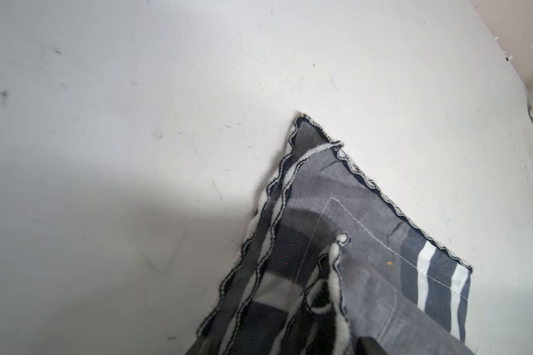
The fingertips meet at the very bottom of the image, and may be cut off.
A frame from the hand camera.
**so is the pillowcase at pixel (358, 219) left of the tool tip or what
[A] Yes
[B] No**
[B]

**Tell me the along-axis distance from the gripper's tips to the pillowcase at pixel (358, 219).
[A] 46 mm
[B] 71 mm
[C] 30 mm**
[B]

